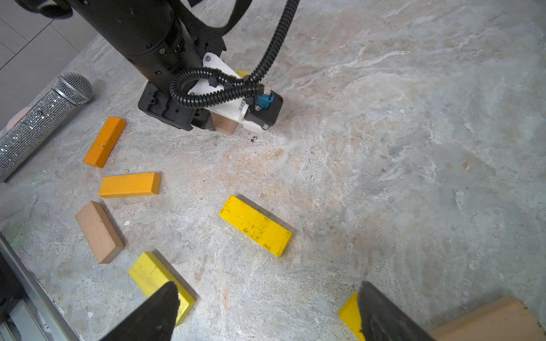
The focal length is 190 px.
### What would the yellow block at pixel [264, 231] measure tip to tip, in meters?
0.091 meters.

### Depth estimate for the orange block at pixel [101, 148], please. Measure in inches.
12.9 inches.

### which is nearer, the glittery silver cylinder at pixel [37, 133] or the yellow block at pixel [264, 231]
The yellow block.

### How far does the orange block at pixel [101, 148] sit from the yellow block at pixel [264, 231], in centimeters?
31.5 centimeters.

